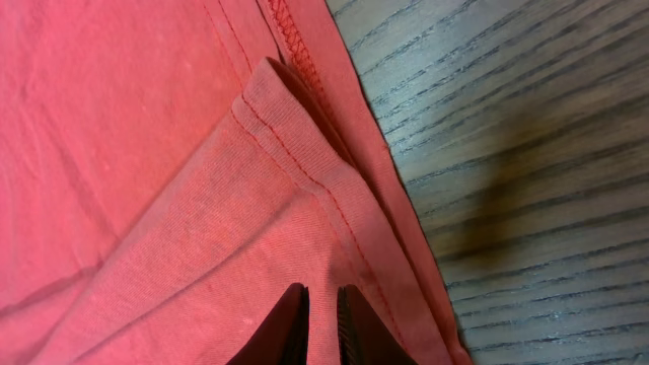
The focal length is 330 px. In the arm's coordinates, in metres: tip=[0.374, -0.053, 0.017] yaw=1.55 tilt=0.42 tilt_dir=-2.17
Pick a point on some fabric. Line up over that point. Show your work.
Fabric: pixel (201, 189)
Where the gripper would land: (342, 270)
Error right in the image ≈ -0.052 m
Error up in the image ≈ 0.026 m
Image right, in the arm's axes = (cos(yaw), sin(yaw)) = (cos(1.55), sin(1.55)) = (0.021, 1.000)
Image up, in the arm's axes = (-sin(yaw), cos(yaw)) = (-1.000, 0.021)
Move = error right * image right + error up * image up = -0.052 * (0.021, 1.000) + 0.026 * (-1.000, 0.021) = (-0.027, -0.051) m
Target = tip + move = (0.374, -0.053) + (-0.027, -0.051) = (0.347, -0.104) m
Distance to move = sqrt((-0.027)^2 + (-0.051)^2) = 0.058 m
Lined up before the move (within 0.02 m)? 0.058 >= 0.02, so no
